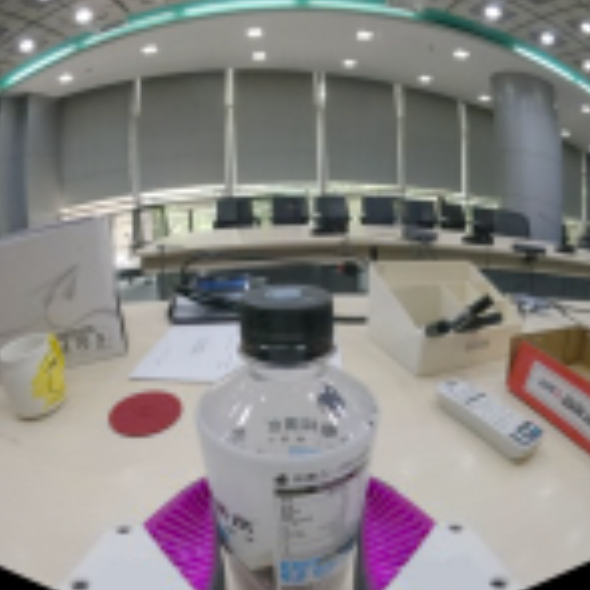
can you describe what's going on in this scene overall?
a clear bottle with a black cap stands in front of the camera, between the gripper's white and purple fingers, on a pale table. around it are a paper cup, a red disc, some paper, a remote and a couple of open boxes. behind that is a big meeting room with dark chairs, grey blinds and ceiling lights.
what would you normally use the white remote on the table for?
it's normally used to control a device, like an air conditioner or a projector, from a distance.
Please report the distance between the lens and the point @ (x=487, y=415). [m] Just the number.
0.3
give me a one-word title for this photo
bottle
